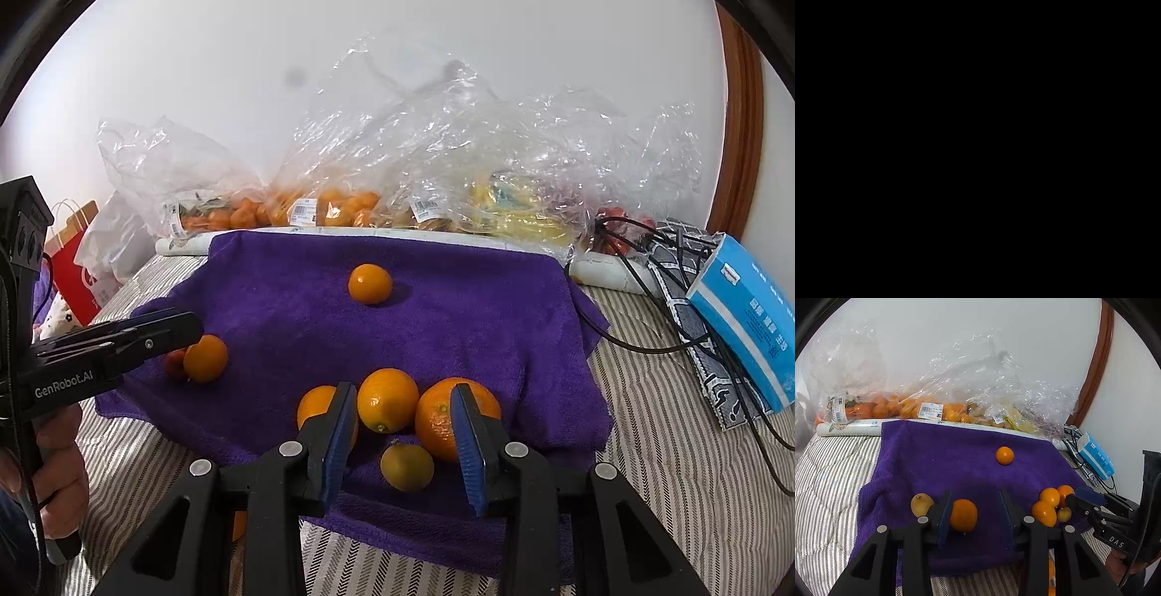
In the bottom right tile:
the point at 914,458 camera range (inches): 7
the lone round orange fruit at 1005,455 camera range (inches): 9
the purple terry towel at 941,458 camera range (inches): 8
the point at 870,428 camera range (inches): 8
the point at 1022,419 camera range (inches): 13
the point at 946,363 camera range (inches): 10
